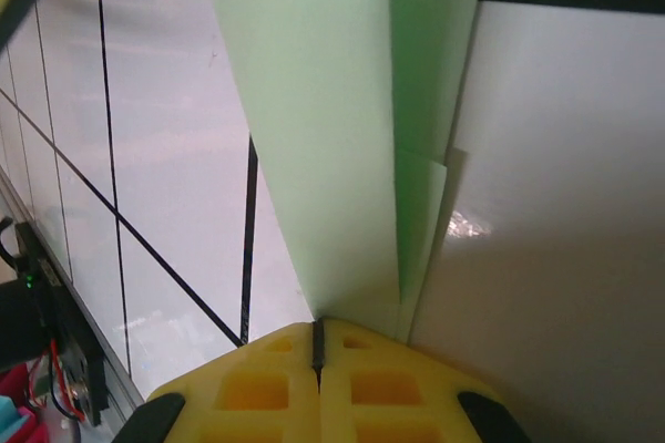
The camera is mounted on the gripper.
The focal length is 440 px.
(1) How far should I advance the hand so its fingertips are level with the paper plane at (x=321, y=103)? In meters, please.
Solution: 0.009 meters
(2) For alignment with the paper plane at (x=321, y=103), how should the TCP move sideways and vertically in the tool frame?
a. 0.000 meters right, 0.050 meters down
b. 0.000 meters right, 0.050 meters up
Solution: b.
